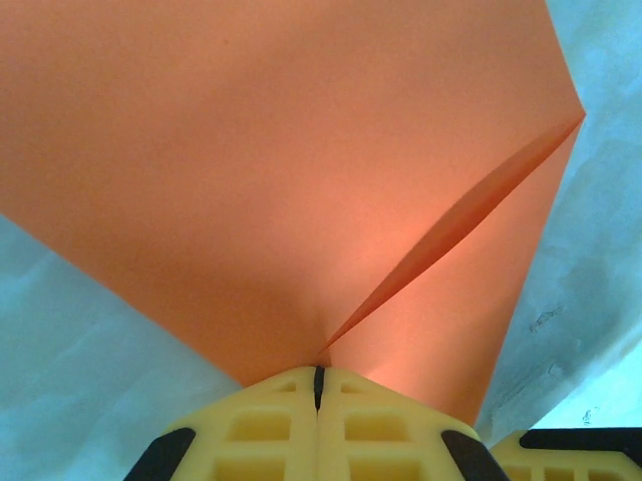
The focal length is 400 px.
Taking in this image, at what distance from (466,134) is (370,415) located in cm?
6.3

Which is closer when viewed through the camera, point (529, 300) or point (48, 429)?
point (48, 429)

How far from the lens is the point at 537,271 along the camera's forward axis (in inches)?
4.54

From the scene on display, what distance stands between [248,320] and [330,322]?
0.019 meters

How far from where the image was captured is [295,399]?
0.074m

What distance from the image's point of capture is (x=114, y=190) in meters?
0.063

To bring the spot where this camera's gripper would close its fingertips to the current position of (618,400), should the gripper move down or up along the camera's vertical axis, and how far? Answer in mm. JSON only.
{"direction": "down", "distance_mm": 33}

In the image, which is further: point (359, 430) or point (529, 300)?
point (529, 300)

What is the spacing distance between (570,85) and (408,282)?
2.49 inches

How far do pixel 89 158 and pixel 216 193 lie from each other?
20mm

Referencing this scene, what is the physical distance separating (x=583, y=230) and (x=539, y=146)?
37mm

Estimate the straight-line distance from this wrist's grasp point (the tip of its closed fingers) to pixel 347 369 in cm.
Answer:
0.8

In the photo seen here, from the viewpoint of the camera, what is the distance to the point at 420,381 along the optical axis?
0.354ft

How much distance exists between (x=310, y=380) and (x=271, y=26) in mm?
67

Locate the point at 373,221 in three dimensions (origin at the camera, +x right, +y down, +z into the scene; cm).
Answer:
(1.3, -0.5, 8.5)

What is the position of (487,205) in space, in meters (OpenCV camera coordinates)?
(0.043, -0.009, 0.098)

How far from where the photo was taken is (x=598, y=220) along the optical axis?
12.0 cm

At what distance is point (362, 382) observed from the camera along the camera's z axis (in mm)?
81

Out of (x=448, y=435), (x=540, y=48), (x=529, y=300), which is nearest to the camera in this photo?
(x=448, y=435)

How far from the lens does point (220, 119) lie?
0.066m

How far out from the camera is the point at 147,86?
60mm

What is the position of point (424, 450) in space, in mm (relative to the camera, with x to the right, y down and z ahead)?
(16, 31, 58)

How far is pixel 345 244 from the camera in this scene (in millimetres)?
84

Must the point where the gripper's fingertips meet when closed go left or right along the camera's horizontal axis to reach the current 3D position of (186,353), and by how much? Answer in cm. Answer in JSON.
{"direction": "left", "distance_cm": 2.6}

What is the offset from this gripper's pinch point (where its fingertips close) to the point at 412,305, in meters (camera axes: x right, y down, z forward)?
(0.024, -0.019, 0.004)

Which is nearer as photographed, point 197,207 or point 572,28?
point 197,207

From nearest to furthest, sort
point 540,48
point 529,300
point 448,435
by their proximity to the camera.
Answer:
1. point 448,435
2. point 540,48
3. point 529,300
